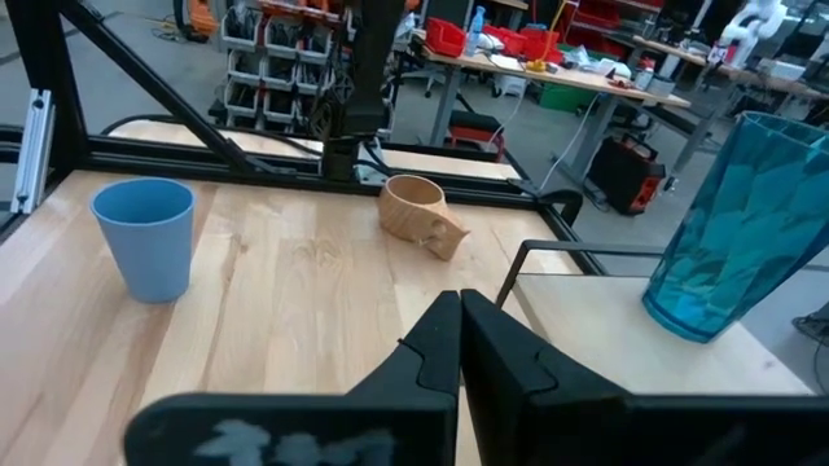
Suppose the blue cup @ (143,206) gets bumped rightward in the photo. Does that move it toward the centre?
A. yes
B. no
A
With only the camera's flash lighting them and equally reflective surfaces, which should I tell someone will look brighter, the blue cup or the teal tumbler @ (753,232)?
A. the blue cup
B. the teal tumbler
B
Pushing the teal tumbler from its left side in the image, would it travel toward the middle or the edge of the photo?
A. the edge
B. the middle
A
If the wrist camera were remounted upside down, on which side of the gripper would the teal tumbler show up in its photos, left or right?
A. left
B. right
A
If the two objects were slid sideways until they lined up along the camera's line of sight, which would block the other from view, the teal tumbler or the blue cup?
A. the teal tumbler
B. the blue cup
A
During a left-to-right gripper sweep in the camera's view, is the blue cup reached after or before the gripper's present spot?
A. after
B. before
B
